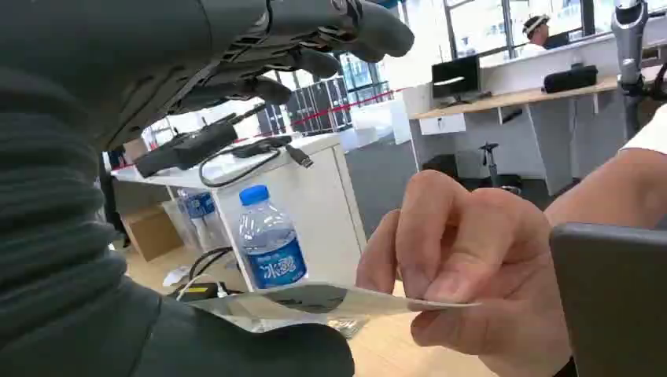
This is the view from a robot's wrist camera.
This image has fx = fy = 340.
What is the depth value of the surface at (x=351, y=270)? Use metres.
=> 0.561 metres or so.
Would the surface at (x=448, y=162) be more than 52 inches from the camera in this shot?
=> yes
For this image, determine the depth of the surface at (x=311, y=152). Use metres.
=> I'd say 0.488 metres.
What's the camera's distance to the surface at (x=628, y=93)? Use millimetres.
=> Its depth is about 1466 millimetres.
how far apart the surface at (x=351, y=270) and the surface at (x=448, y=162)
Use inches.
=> I get 99.8 inches.
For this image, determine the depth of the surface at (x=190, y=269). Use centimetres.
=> It's about 78.0 centimetres away.
